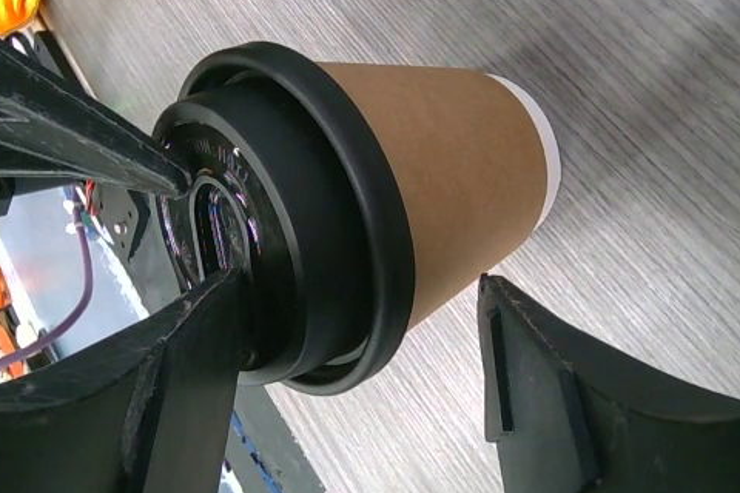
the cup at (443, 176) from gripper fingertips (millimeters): 34
